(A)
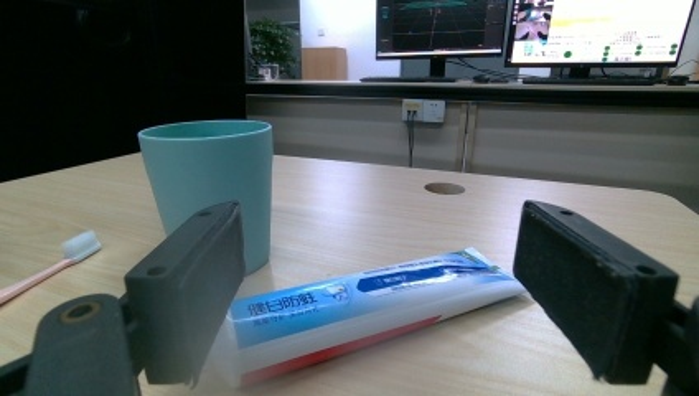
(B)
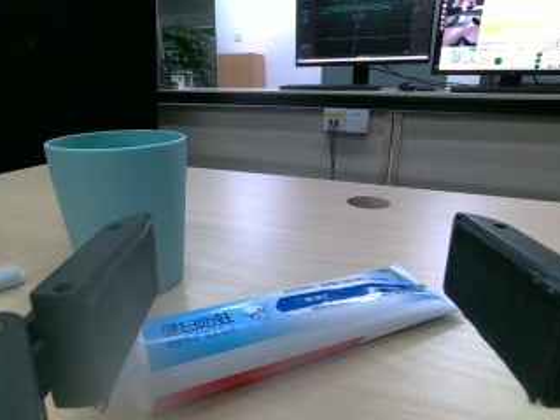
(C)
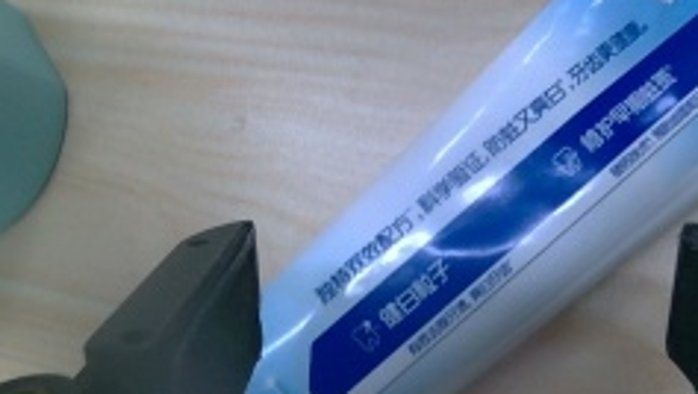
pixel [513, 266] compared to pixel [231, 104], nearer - pixel [513, 266]
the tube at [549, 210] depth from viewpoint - 11 centimeters
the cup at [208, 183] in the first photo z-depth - 21 centimeters
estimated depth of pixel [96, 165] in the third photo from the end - 56 centimeters
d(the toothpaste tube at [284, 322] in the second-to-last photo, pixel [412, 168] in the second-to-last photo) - 139 centimeters
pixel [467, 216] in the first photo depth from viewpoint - 36 centimeters
